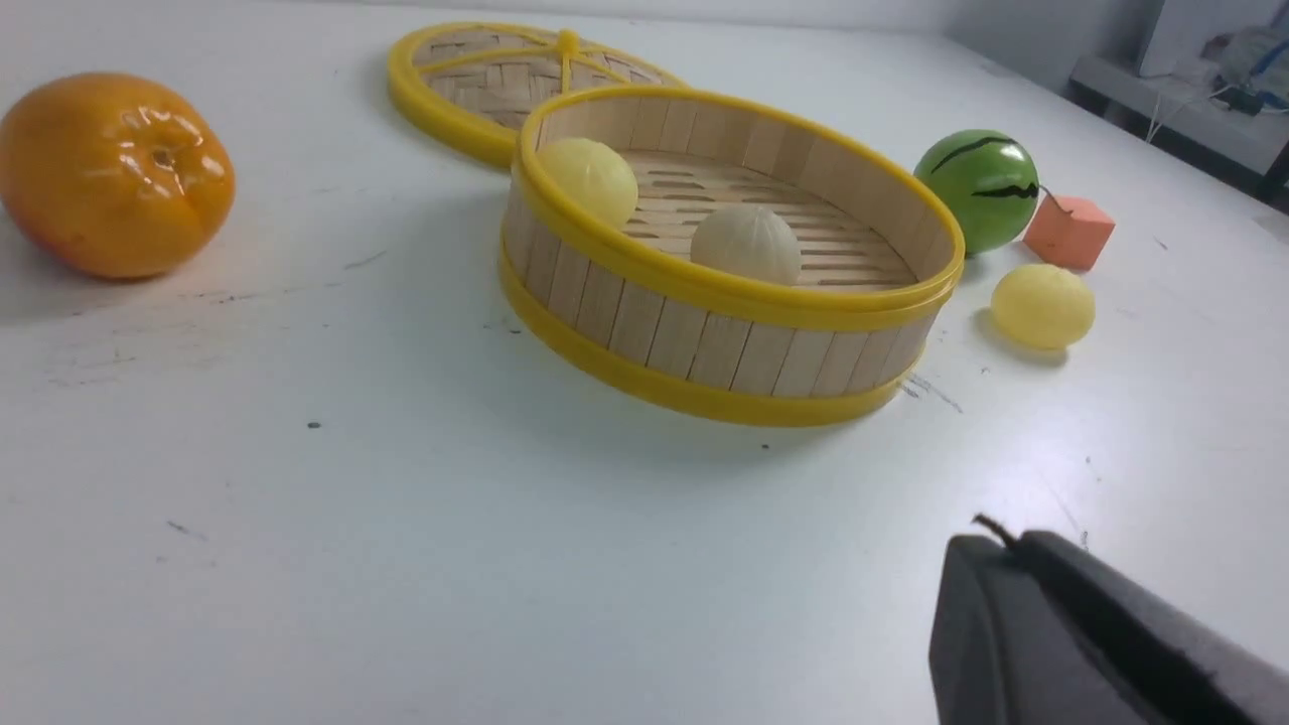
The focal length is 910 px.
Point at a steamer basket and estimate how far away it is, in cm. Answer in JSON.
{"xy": [745, 350], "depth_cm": 37.1}
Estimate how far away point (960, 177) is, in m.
0.542
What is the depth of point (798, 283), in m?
0.449
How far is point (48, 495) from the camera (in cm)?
28.3
